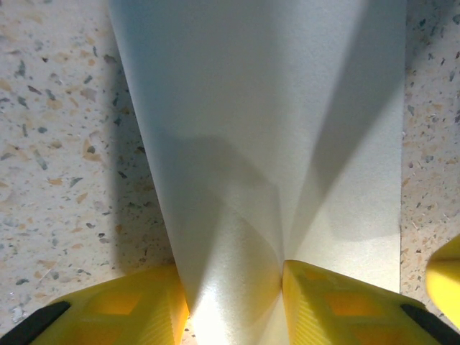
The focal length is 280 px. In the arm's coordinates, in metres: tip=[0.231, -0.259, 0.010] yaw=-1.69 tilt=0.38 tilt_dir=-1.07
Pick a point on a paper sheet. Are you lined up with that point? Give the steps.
Paper sheet: at (267, 100)
Going straight down, the gripper lands at: (233, 274)
Offset right in the picture ≈ 0.010 m
Offset up in the picture ≈ 0.056 m
Picture right, in the arm's axes = (cos(yaw), sin(yaw)) = (cos(-1.69), sin(-1.69)) = (-0.119, -0.993)
Picture up, in the arm's axes = (-sin(yaw), cos(yaw)) = (0.993, -0.119)
Move = offset right × picture right + offset up × picture up = 0.010 × (-0.119, -0.993) + 0.056 × (0.993, -0.119) = (0.054, -0.017) m
Goal = tip + move = (0.231, -0.259) + (0.054, -0.017) = (0.285, -0.276) m
Length of the move = √(0.054² + (-0.017)²) = 0.057 m
Lined up (within 0.02 m)? 0.057 ≥ 0.02, so no
